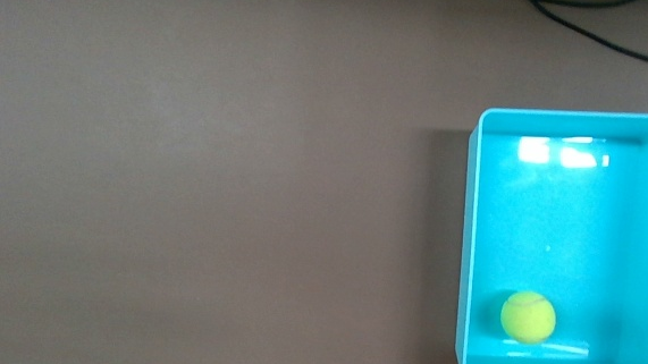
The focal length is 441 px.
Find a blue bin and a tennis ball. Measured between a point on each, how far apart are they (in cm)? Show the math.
Blue bin: pixel (468, 249), depth ≈ 51.1 cm
Tennis ball: pixel (528, 316), depth ≈ 53.2 cm
Offset across the image ≈ 11.4 cm
Depth offset = 53.2 - 51.1 = 2.1 cm
Straight-line distance = √(offset across the image² + depth offset²) = √(11.4² + 2.1²) = 11.6 cm
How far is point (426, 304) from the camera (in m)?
0.59
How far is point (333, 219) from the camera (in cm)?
57.8
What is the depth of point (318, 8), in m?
0.55
